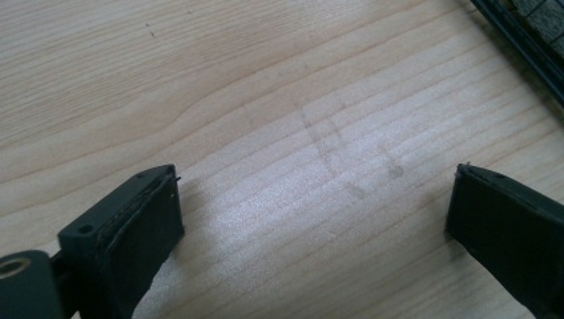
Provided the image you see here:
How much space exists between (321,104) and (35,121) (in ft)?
0.363

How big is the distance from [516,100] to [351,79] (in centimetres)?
6.4

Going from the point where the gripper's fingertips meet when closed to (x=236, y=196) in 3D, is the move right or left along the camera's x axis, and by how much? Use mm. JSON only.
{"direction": "left", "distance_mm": 26}

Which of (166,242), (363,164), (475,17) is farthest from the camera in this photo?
(475,17)

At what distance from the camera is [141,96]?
0.114 metres

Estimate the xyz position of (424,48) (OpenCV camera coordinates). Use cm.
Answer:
(6.0, -4.7, 12.0)

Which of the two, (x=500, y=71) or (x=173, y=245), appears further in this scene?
(x=500, y=71)

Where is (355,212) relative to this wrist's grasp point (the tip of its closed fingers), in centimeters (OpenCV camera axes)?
(1.6, 1.0, -1.5)

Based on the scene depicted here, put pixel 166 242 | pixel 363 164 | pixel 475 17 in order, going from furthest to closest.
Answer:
1. pixel 475 17
2. pixel 363 164
3. pixel 166 242

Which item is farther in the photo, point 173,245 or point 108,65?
point 108,65

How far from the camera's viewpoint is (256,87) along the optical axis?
115 millimetres

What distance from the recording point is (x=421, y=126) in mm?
109

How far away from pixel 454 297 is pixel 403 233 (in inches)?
0.93

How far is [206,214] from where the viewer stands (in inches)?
3.89

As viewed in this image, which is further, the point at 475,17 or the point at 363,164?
the point at 475,17

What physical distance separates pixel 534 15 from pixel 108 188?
168mm

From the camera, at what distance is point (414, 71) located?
0.382 ft

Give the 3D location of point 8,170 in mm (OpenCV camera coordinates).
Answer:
(-100, 4, 104)

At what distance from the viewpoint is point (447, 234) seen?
0.096 meters

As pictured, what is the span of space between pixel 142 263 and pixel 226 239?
0.032 m

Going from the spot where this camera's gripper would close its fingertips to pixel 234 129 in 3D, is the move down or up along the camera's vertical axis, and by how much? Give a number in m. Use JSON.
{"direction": "up", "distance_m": 0.019}

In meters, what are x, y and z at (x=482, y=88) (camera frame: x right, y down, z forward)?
(0.079, -0.028, 0.114)

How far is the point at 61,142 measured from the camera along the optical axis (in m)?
0.108

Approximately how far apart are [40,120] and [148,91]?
1.66 inches

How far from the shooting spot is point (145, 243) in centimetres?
6.8

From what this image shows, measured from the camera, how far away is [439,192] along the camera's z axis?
101 millimetres

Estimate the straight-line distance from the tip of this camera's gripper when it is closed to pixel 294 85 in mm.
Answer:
37
